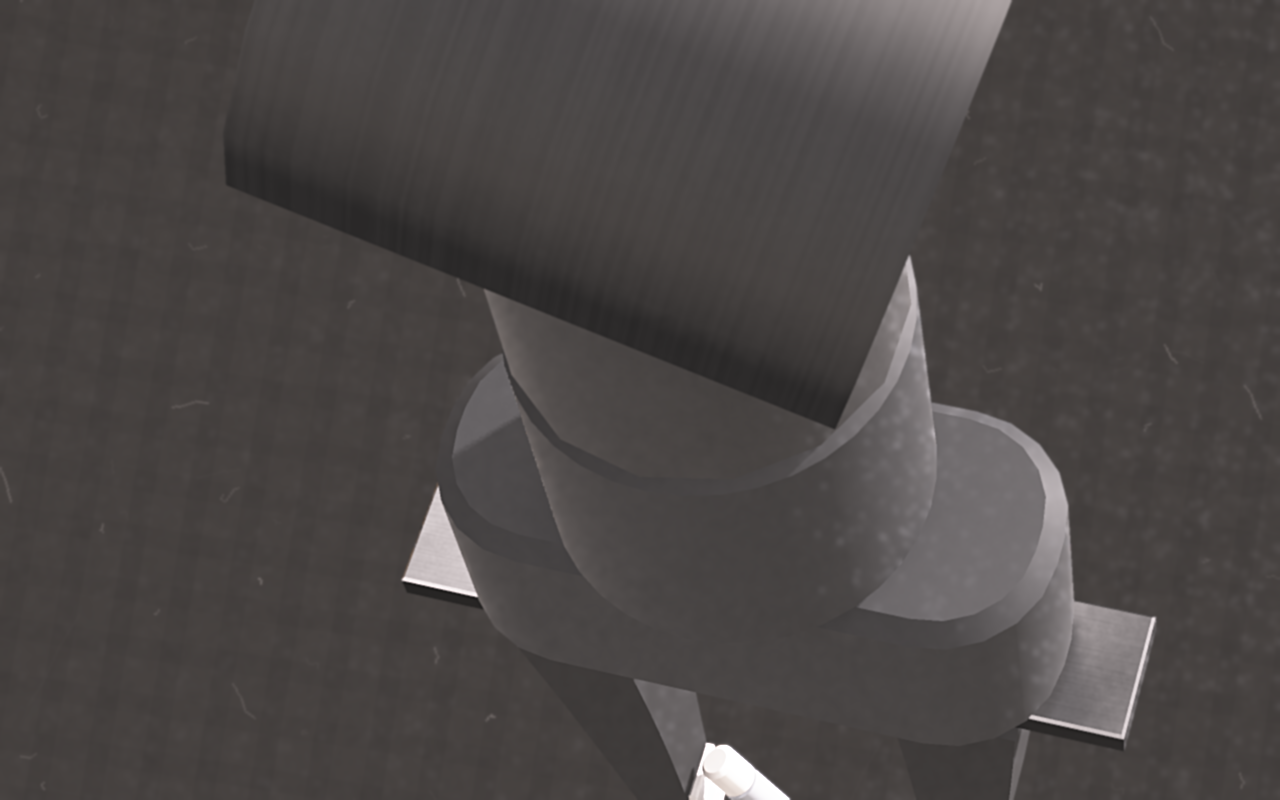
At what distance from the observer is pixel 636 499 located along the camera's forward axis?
0.531 m

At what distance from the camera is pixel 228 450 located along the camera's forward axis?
155.7cm

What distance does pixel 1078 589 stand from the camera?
5.089 ft

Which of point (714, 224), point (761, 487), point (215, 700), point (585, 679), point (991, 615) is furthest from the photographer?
point (215, 700)

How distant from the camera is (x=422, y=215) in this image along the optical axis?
1.506 ft

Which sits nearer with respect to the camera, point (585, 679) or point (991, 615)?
point (991, 615)

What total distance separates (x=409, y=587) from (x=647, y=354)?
156mm

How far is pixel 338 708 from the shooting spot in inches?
60.82

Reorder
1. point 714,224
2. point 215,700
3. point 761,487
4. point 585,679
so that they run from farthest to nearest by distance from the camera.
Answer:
point 215,700 → point 585,679 → point 761,487 → point 714,224

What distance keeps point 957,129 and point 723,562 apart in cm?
12.4

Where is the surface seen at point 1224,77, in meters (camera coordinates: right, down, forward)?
(0.257, -0.142, 1.576)

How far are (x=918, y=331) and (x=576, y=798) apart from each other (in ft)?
3.344

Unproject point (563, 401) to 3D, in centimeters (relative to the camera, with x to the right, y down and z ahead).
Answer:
(-1.1, 0.0, 51.8)

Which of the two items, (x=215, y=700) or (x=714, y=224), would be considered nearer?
(x=714, y=224)

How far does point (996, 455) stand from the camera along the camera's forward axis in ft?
1.912

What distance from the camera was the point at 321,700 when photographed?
5.070 feet

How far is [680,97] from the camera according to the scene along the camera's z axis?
17.33 inches

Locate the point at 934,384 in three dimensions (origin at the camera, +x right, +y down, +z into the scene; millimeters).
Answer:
(128, -7, 1561)

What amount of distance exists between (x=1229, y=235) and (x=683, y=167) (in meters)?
1.154

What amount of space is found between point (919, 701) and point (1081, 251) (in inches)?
39.22

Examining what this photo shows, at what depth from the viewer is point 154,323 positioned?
1.563m

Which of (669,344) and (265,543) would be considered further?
(265,543)

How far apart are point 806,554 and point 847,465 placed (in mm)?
21
